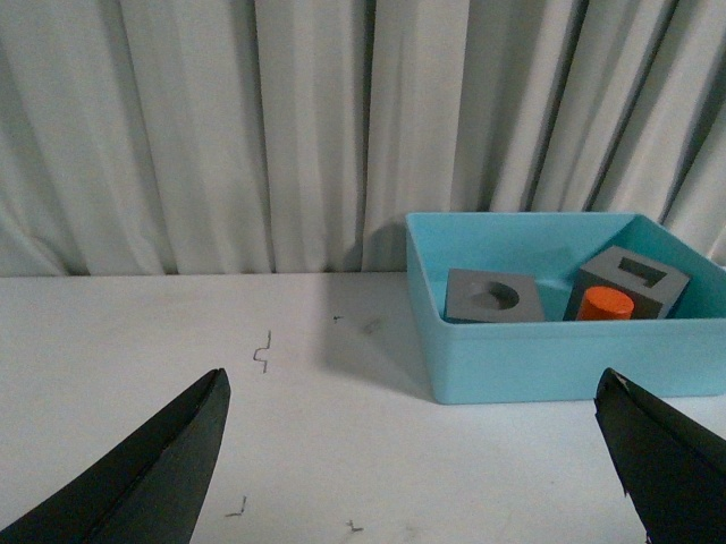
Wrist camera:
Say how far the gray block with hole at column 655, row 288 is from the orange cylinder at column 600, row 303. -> 7.7 centimetres
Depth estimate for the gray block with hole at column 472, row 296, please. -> 45.7 centimetres
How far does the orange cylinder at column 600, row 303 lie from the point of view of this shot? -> 43.9 centimetres
